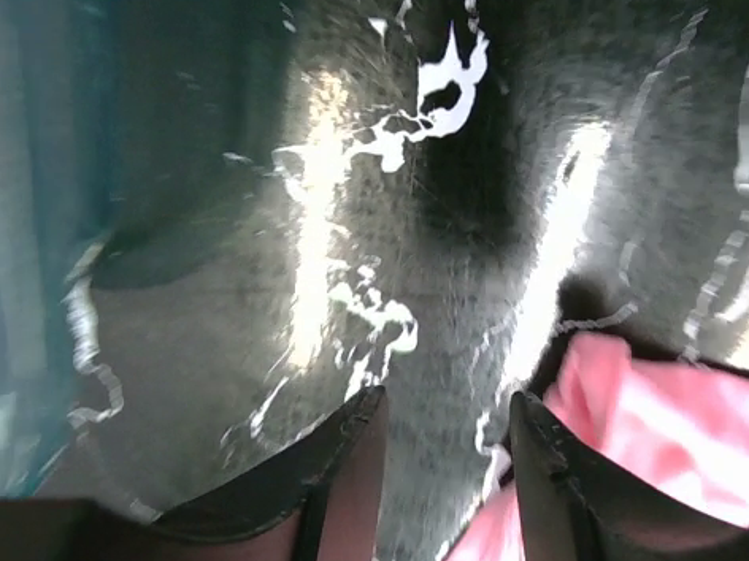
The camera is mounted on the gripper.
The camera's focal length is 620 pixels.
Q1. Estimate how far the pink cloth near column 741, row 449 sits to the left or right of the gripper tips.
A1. Probably 93 millimetres to the right.

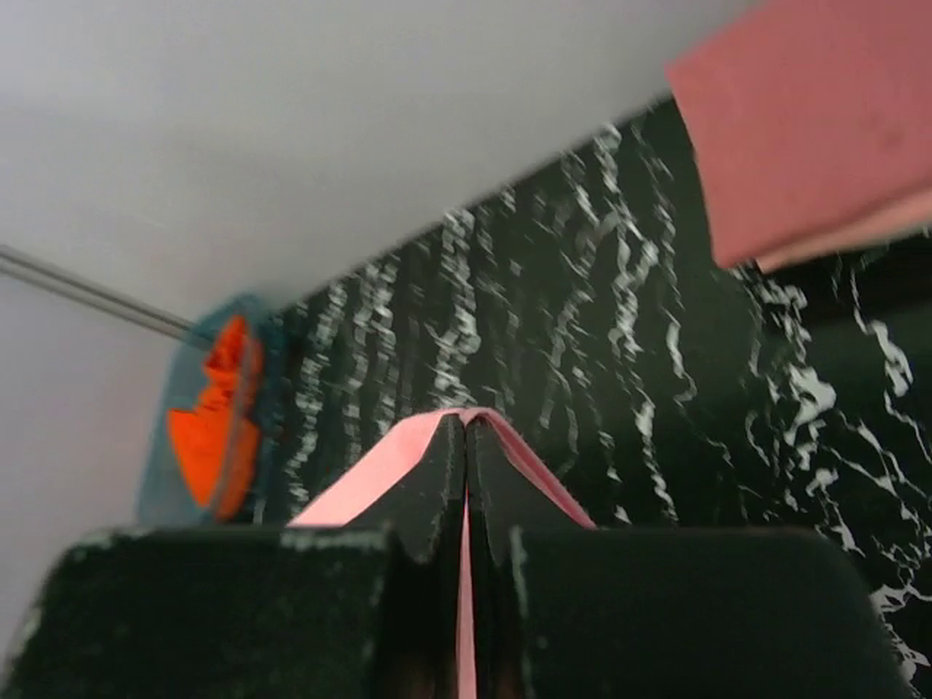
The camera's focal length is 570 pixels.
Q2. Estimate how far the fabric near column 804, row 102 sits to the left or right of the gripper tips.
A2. Probably 236 millimetres to the right.

